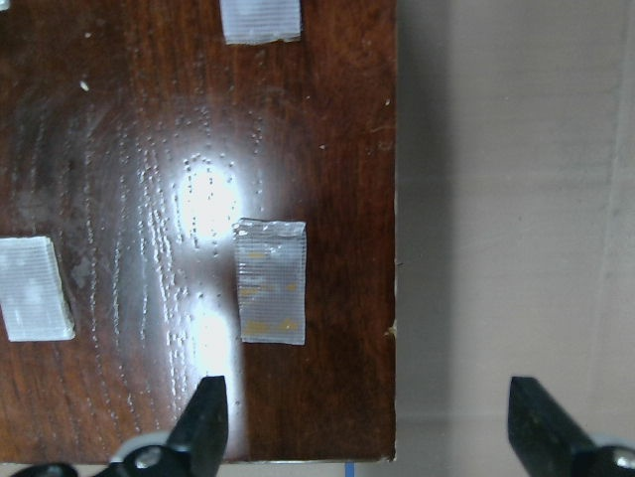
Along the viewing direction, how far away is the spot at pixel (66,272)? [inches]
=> Looks like 8.6 inches.
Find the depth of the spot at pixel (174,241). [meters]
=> I'd say 0.214 meters.
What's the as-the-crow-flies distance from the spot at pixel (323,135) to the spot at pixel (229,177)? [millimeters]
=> My estimate is 46 millimeters.
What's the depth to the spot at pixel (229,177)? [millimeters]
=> Looks like 205 millimeters.
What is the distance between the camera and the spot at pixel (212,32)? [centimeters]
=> I'd say 19.1 centimeters.
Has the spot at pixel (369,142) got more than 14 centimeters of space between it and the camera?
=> yes
